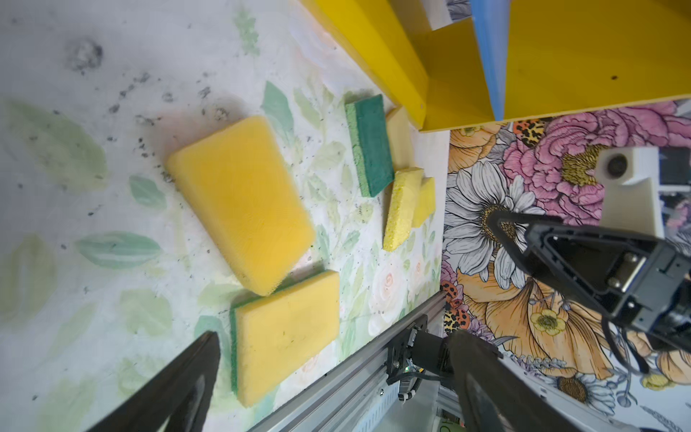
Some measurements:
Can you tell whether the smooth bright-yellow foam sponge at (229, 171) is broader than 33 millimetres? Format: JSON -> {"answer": true}
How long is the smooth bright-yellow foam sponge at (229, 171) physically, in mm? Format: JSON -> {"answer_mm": 110}
